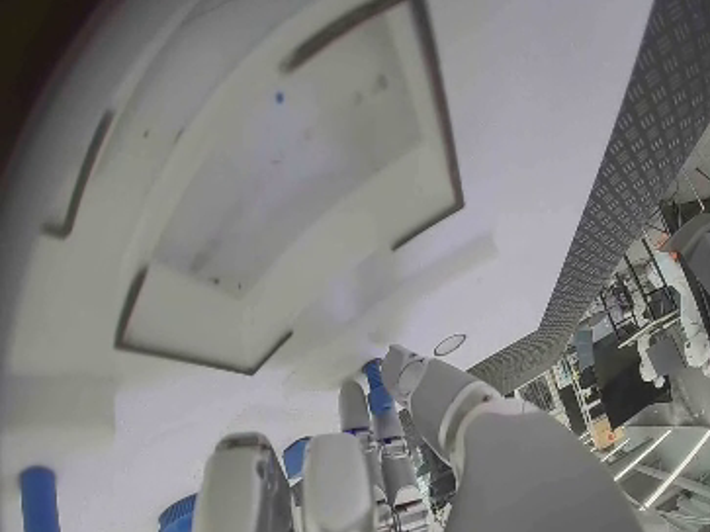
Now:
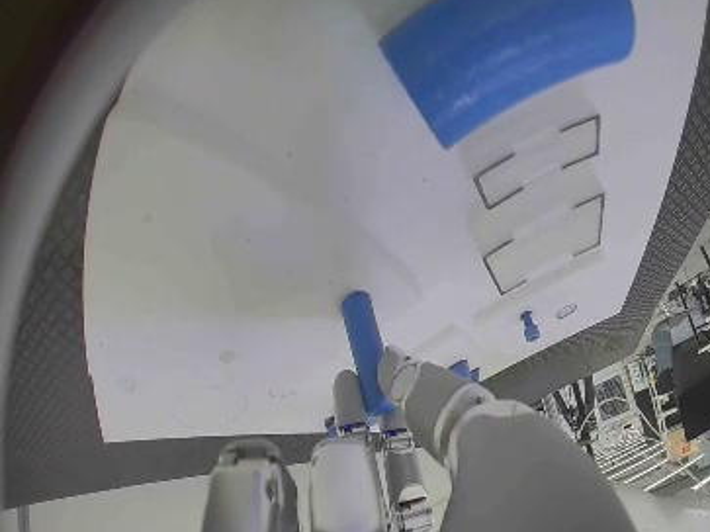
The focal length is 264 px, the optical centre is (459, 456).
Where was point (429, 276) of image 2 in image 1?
[242, 393]
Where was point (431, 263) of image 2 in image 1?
[235, 381]
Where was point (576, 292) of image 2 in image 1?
[468, 344]
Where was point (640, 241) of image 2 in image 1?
[551, 274]
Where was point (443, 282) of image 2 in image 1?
[265, 393]
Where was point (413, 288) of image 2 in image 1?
[229, 409]
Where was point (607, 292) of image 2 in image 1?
[511, 333]
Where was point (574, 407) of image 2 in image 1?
hidden
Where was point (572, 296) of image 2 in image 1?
[463, 349]
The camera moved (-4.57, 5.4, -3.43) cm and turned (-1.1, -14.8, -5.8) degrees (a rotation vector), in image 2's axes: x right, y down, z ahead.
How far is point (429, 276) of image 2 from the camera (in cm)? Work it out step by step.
Match in image 1: (242, 393)
Lens distortion: too large to triangulate
Estimated depth ~ 14.2 cm
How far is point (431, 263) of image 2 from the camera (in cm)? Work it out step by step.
Match in image 1: (235, 381)
Lens distortion: too large to triangulate
Estimated depth ~ 13.3 cm
